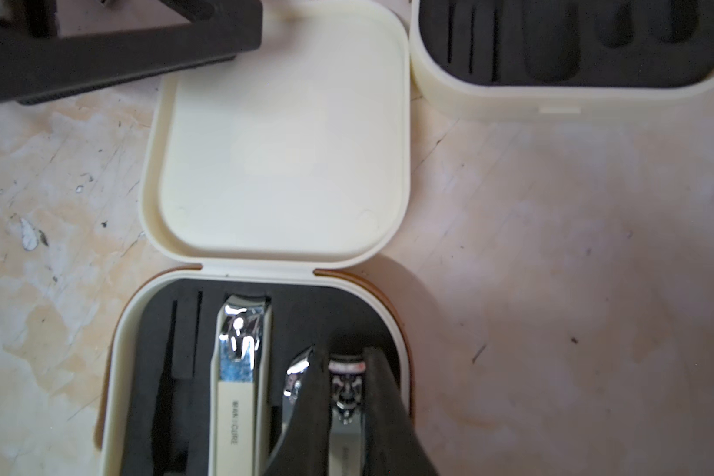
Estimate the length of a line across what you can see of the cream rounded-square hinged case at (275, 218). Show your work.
Physical span ≈ 11.0 cm
Edges: (141, 220), (402, 218)
Apparent span = √((402 − 141)² + (220 − 218)²) = 261 px
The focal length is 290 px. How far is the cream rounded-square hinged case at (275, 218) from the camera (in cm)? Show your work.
Distance from the camera = focal length × physical span ÷ apparent span = 290 × 11.0 ÷ 261 = 12.2 cm
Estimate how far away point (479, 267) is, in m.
0.11
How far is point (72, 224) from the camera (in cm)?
13.8
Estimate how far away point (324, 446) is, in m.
0.07
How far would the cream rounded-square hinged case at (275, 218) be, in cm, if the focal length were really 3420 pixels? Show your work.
Distance from the camera = focal length × physical span ÷ apparent span = 3420 × 11.0 ÷ 261 = 144.1 cm
